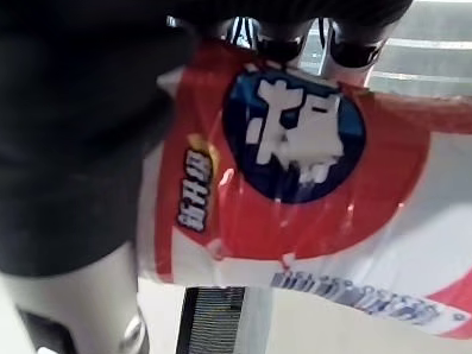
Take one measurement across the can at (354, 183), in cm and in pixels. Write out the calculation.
Physical span ≈ 5.3 cm
Edges: (332, 301), (372, 93)
Span in the image = √((372 - 332)² + (301 - 93)²) = 212 px
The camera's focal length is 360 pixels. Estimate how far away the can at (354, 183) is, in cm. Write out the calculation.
Distance = focal length × physical span / span in the image = 360 × 5.3 / 212 = 9.0 cm
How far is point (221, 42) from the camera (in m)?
0.09
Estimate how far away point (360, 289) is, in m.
0.09
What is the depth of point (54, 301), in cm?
6.9
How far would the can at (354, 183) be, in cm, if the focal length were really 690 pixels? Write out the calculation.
Distance = focal length × physical span / span in the image = 690 × 5.3 / 212 = 17.2 cm
